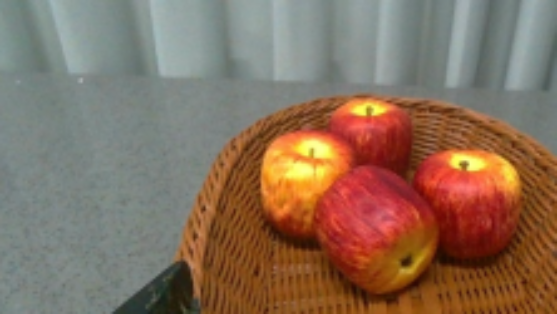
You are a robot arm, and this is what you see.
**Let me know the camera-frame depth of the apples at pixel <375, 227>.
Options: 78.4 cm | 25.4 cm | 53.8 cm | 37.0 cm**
25.4 cm

